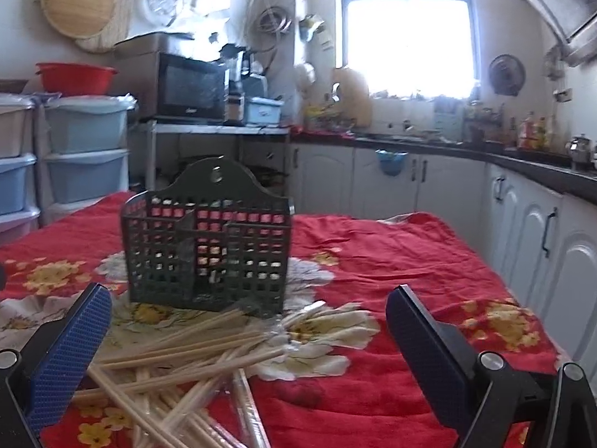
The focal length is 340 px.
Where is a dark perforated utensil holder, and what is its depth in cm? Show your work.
Location: (207, 241)
Edge pixels: (121, 226), (290, 240)
Size in pixels = sqrt((290 - 121)^2 + (240 - 226)^2) = 170 px
Actual size: about 17.1 cm
Depth = focal length * actual size / size in pixels = 340 * 17.1 / 170 = 34.2 cm
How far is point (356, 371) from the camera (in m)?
0.250
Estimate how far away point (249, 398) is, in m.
0.221
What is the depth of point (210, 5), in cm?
188.0
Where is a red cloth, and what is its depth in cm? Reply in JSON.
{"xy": [361, 446], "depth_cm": 16.7}
